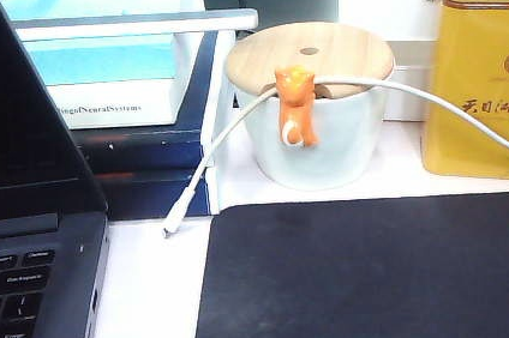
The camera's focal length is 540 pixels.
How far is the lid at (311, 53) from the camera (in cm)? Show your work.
Real size: about 10.1 cm
Edges: (226, 64), (387, 45)
Size in the image = sqrt((387 - 226)^2 + (64 - 45)^2) = 162 px
Distance = focal length * real size / size in the image = 540 * 10.1 / 162 = 33.7 cm
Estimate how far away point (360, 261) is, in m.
0.29
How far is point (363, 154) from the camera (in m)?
0.35
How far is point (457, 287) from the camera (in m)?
0.28
